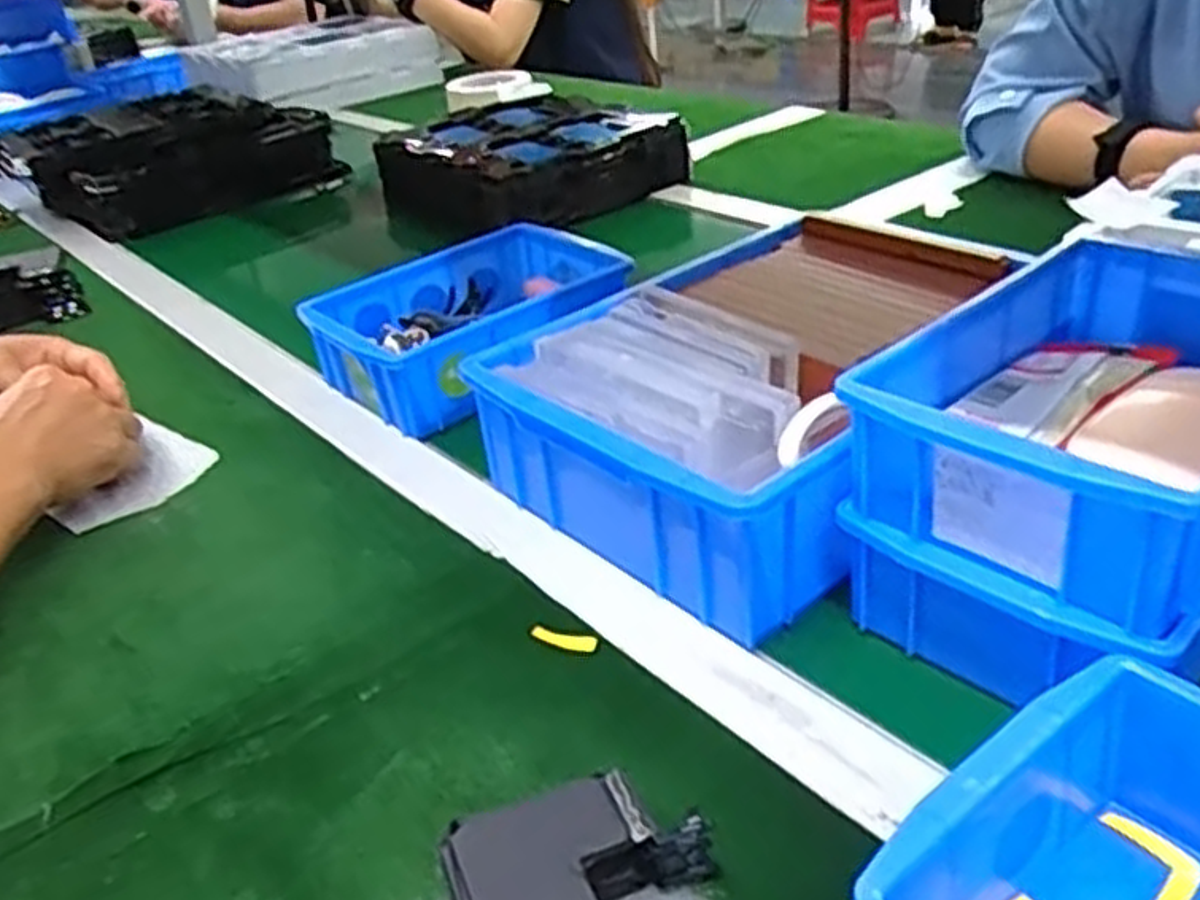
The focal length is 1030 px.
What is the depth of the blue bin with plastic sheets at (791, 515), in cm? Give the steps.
Edge pixels: (926, 242), (720, 633)
Physical size ~ 23.9 cm
Size in pixels = sqrt((926 - 720)**2 + (633 - 242)**2) = 442 px
Depth = focal length * physical size / size in pixels = 1030 * 23.9 / 442 = 55.7 cm
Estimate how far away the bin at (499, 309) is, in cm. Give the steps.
Edge pixels: (323, 378), (634, 262)
Physical size ~ 23.2 cm
Size in pixels = sqrt((634 - 323)**2 + (378 - 262)**2) = 332 px
Depth = focal length * physical size / size in pixels = 1030 * 23.2 / 332 = 72.0 cm
